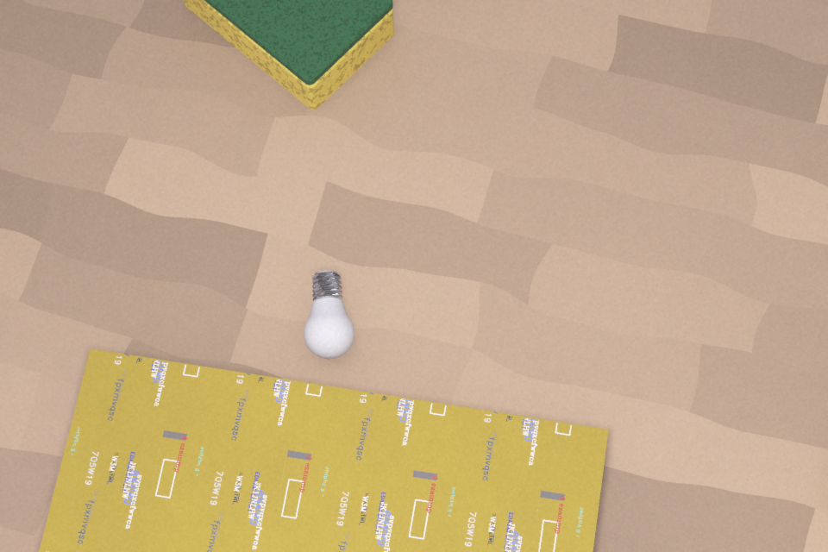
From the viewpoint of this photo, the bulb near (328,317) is 29.0 inches away.
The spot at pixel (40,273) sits 30.4 inches from the camera.
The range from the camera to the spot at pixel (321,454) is 28.0 inches.
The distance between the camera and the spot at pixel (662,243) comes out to 30.5 inches.
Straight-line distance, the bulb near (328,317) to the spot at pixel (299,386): 1.4 inches.
